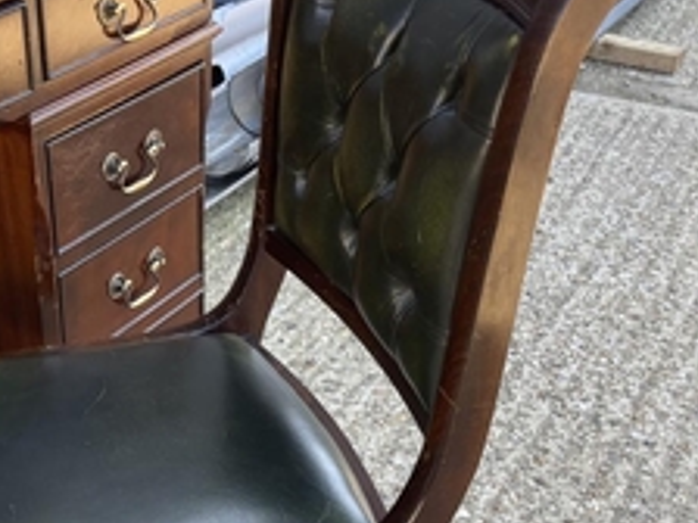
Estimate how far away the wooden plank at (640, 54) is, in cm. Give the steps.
Opposite edges: (590, 46), (681, 62)
Actual size ≈ 27.8 cm
Size in the image = √((681 − 590)² + (62 − 46)²) = 92 px
Focal length ≈ 1170 px
Distance from the camera = focal length × actual size / size in the image = 1170 × 27.8 / 92 = 353.5 cm
